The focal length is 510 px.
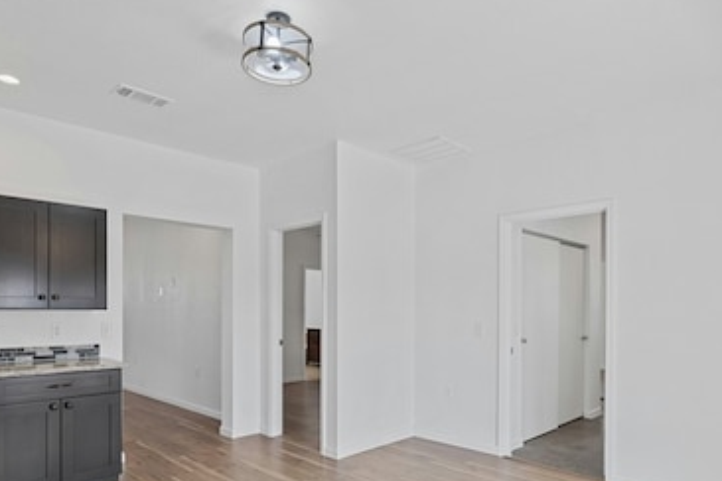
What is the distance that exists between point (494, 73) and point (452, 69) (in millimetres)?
265

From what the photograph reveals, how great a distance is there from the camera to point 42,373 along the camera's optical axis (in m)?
3.32

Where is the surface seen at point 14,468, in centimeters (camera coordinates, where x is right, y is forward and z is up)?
(-223, 312, -148)

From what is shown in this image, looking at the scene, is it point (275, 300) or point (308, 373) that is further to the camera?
point (308, 373)

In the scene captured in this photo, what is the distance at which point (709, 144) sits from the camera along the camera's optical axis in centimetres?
343

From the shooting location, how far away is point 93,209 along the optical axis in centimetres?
399

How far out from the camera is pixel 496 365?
4411 mm

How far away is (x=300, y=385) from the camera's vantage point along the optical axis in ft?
27.2

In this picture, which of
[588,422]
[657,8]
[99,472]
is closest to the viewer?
[657,8]

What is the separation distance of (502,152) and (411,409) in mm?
2613

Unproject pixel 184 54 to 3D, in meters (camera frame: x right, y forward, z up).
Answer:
(-1.00, 3.10, 1.03)

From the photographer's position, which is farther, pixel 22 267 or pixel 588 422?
pixel 588 422

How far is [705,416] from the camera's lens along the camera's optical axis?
3.19m

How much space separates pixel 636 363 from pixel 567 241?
2.16 meters

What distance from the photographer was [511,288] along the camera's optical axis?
14.7 ft

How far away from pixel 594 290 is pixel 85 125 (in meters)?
5.51

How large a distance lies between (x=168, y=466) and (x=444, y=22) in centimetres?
379

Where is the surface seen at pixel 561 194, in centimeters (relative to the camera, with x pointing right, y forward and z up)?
(162, 416, 34)

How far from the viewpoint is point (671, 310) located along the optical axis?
11.3ft

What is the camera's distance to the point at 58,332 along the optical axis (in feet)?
12.9

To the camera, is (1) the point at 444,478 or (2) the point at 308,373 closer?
(1) the point at 444,478

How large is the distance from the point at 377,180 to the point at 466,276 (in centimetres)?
124

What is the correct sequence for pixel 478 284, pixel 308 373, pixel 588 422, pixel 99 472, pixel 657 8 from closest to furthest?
pixel 657 8 < pixel 99 472 < pixel 478 284 < pixel 588 422 < pixel 308 373
